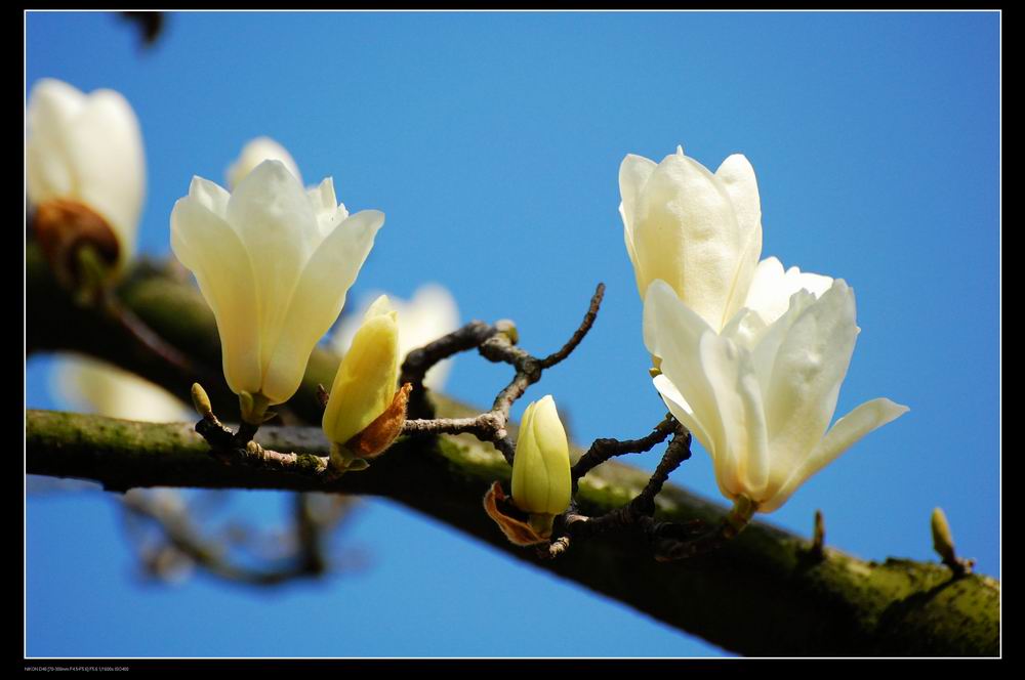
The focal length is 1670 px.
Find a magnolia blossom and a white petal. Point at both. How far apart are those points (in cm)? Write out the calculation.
Magnolia blossom: at (763, 382), depth: about 56.7 cm
White petal: at (275, 242), depth: about 59.2 cm
Offset across the image: about 17.7 cm
Depth offset = 59.2 - 56.7 = 2.5 cm
Straight-line distance = sqrt(offset across the image^2 + depth offset^2) = sqrt(17.7^2 + 2.5^2) = 17.9 cm
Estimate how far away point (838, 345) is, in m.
0.563
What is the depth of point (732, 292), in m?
0.624
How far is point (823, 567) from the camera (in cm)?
82.0
